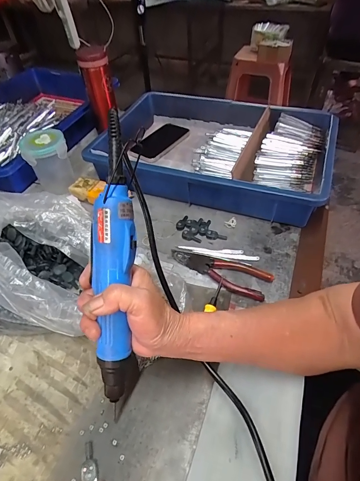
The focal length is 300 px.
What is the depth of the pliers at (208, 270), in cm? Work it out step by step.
Edge pixels: (172, 249), (269, 282)
True size parallel to the image plane ~ 15.4 cm
Apparent size = sqrt((269 - 172)**2 + (282 - 249)**2) = 102 px
Depth = focal length * true size / apparent size = 300 * 15.4 / 102 = 45.3 cm
